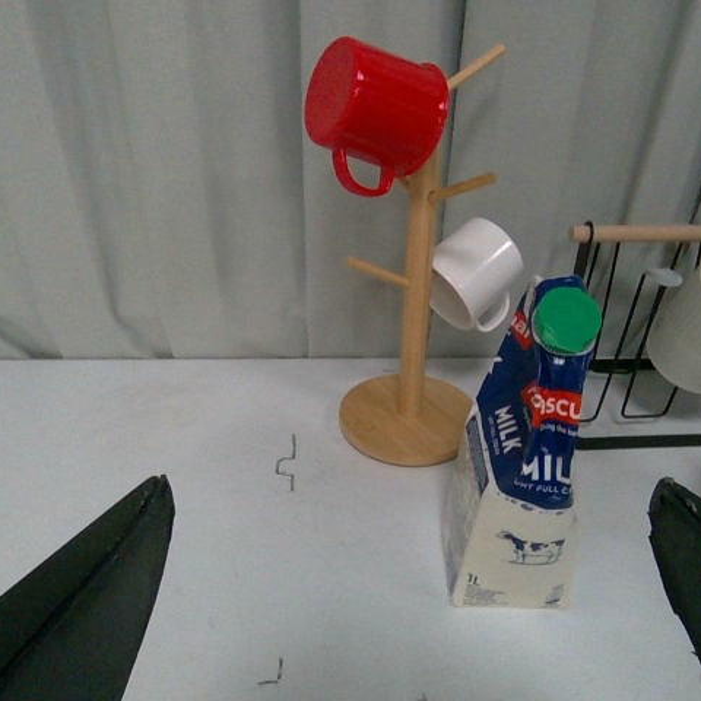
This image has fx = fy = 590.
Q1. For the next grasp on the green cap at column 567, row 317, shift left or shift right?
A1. Right, judging by the image.

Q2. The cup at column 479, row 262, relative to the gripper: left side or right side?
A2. Right.

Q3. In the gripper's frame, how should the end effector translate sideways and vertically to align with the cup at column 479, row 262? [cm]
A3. The gripper should go 9.4 centimeters right and 9.1 centimeters down.

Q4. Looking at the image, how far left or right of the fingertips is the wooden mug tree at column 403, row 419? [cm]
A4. My estimate is 4.1 centimeters right.

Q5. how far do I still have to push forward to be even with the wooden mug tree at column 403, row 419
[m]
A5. The wooden mug tree at column 403, row 419: 0.339 meters.

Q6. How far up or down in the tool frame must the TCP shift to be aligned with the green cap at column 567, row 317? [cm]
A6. It's 4.9 centimeters down.

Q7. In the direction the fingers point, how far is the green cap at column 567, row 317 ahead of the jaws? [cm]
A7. 16.6 centimeters forward.

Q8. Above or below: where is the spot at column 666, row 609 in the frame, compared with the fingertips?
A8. In the frame, the spot at column 666, row 609 is below the fingertips.

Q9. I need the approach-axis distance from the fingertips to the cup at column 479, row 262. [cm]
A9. Roughly 35.0 centimeters.

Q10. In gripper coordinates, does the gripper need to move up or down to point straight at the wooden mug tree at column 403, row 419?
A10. Go down.

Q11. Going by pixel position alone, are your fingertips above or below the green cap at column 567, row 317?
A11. The fingertips appear below the green cap at column 567, row 317 in the picture.

